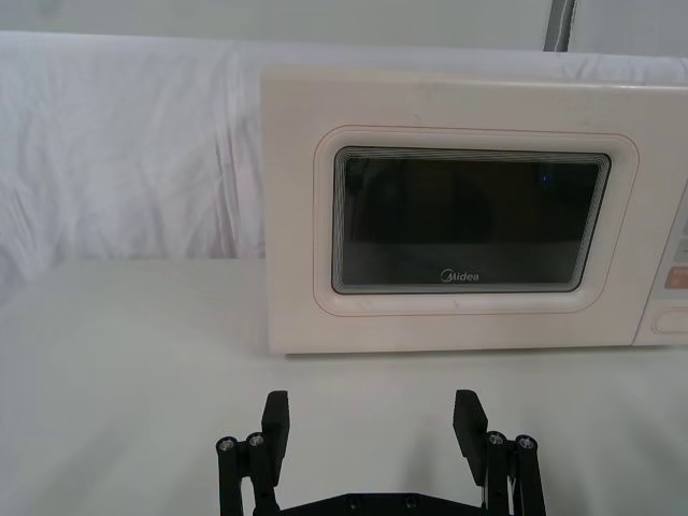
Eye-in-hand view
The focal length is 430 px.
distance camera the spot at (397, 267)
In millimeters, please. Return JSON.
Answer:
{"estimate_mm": 367}
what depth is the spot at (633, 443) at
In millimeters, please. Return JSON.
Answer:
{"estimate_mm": 319}
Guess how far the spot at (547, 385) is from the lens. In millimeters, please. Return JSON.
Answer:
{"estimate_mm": 374}
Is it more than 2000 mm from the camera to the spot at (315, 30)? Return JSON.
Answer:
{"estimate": false}
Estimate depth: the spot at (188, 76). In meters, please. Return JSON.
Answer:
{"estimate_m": 0.603}
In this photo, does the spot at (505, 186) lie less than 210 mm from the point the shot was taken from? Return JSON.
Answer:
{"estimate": false}
